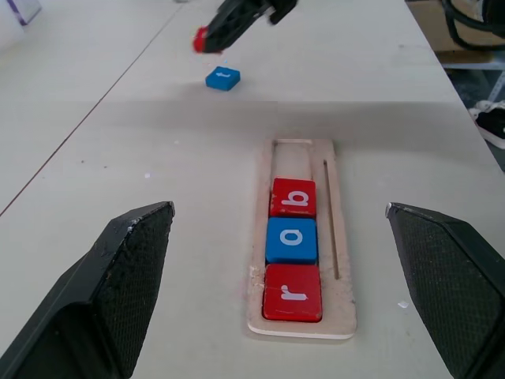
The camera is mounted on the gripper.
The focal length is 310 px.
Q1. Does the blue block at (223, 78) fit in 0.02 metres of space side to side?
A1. nope

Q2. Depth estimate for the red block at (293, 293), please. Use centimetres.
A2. It's roughly 17.2 centimetres from the lens.

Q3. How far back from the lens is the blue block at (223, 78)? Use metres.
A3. 0.341 metres from the camera.

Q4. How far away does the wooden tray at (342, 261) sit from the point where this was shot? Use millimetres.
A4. Close to 189 millimetres.

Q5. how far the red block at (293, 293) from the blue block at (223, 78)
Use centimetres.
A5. Just about 25.6 centimetres.

